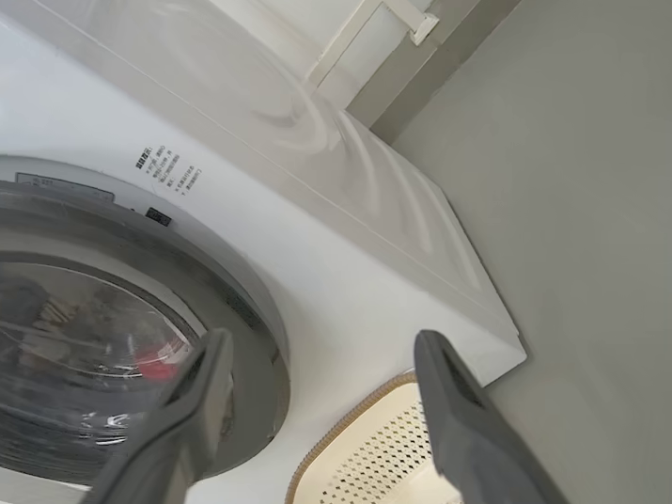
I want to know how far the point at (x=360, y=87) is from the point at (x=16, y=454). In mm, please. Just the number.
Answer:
1075
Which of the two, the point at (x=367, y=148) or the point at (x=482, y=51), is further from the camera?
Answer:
point at (x=482, y=51)
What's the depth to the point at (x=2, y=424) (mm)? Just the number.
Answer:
533
